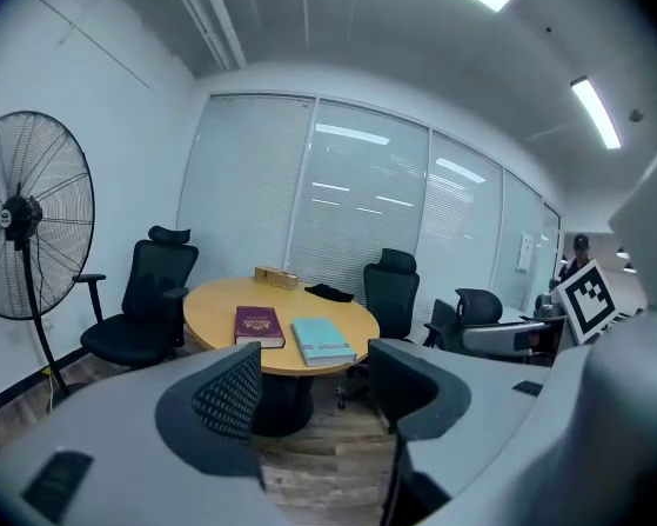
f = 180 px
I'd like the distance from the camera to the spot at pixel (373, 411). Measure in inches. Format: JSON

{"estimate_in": 42.0}

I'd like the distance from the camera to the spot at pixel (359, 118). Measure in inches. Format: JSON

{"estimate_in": 49.2}

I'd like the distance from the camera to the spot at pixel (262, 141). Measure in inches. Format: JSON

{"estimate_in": 47.5}

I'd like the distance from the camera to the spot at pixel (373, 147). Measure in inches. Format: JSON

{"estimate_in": 51.2}

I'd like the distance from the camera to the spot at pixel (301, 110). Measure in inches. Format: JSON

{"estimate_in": 47.0}

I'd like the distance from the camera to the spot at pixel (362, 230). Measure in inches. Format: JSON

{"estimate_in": 54.9}

